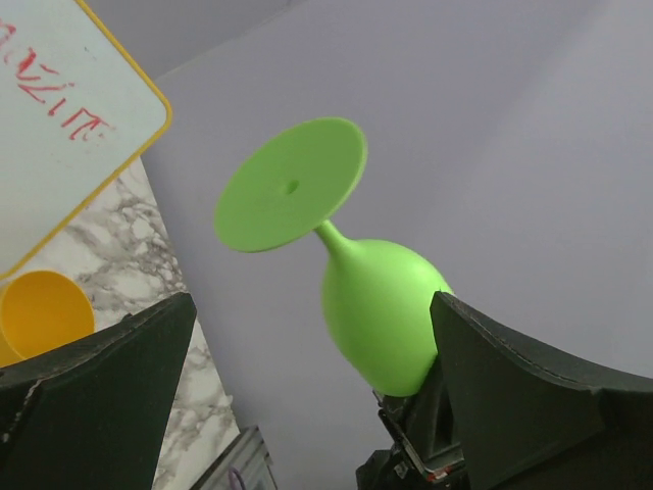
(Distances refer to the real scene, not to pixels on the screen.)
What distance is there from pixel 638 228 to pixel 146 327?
30.21 inches

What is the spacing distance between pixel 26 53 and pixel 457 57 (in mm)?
615

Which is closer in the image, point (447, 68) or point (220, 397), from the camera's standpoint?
point (447, 68)

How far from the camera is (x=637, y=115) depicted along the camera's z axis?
622 millimetres

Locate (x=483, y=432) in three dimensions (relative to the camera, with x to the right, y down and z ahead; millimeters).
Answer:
(38, 46, 99)

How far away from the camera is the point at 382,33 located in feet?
2.357

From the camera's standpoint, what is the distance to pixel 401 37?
2.330 ft

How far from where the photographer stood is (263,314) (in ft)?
2.665

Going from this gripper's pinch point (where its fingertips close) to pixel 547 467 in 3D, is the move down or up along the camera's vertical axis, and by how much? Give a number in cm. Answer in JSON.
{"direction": "down", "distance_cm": 2.0}

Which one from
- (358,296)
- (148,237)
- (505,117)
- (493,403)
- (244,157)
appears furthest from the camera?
(244,157)

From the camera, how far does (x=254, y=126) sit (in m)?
0.791

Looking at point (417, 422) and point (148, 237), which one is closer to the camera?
point (417, 422)

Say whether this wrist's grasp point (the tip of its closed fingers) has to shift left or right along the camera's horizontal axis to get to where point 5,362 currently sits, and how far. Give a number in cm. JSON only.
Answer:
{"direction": "left", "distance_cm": 23.3}

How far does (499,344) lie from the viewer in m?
0.093

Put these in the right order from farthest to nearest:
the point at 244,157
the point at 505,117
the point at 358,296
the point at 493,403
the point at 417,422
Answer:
the point at 244,157
the point at 505,117
the point at 417,422
the point at 358,296
the point at 493,403

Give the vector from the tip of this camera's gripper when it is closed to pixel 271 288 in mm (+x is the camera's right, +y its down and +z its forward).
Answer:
(-110, 58, 655)

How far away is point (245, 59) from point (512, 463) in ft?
2.766

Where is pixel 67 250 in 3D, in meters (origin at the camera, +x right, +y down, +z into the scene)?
(-0.373, 0.001, 0.563)

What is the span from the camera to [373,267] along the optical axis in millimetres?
212

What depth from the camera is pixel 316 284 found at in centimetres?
78.6

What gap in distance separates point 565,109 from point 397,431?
24.17 inches

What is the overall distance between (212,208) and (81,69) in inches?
16.82

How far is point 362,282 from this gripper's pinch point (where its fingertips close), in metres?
0.067

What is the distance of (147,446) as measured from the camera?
0.110 metres

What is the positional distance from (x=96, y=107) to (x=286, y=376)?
23.15 inches

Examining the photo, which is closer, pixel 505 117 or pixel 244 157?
pixel 505 117

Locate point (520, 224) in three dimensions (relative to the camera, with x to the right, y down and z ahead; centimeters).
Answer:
(32.8, -4.5, 68.3)
